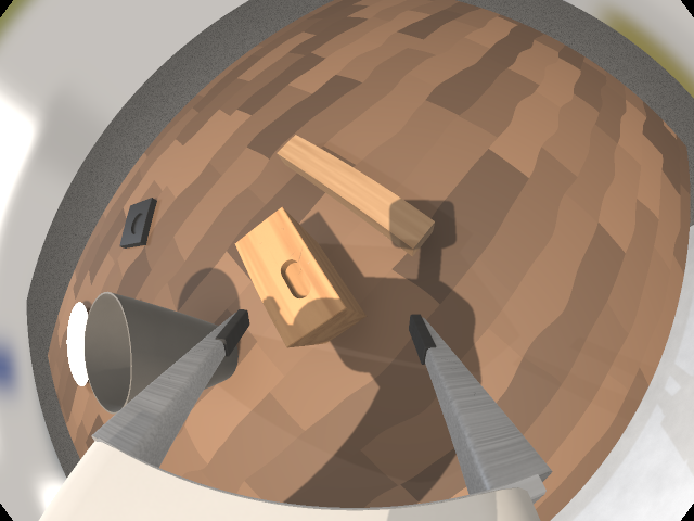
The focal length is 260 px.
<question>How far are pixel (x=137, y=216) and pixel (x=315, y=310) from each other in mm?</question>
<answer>357</answer>
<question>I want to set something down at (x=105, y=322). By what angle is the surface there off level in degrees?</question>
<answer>88</answer>
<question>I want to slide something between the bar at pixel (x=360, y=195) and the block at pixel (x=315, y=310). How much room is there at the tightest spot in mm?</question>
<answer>42</answer>
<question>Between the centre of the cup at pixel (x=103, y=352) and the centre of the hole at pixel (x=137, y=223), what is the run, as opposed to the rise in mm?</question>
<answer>242</answer>
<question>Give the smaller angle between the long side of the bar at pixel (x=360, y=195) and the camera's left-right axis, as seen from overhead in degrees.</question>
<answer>42</answer>
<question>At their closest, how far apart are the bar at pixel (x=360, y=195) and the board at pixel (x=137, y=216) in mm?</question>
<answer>221</answer>
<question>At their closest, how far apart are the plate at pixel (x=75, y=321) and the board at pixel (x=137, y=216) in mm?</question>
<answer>139</answer>
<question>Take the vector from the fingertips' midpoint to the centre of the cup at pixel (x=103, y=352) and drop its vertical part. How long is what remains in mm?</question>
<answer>149</answer>
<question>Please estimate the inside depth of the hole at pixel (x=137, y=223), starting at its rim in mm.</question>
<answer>5</answer>
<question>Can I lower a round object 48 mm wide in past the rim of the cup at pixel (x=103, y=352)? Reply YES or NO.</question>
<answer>YES</answer>
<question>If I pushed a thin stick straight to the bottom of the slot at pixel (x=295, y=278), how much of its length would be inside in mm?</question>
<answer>7</answer>
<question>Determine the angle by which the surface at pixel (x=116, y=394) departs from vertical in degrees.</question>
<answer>3</answer>
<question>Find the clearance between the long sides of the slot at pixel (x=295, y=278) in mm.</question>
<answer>13</answer>
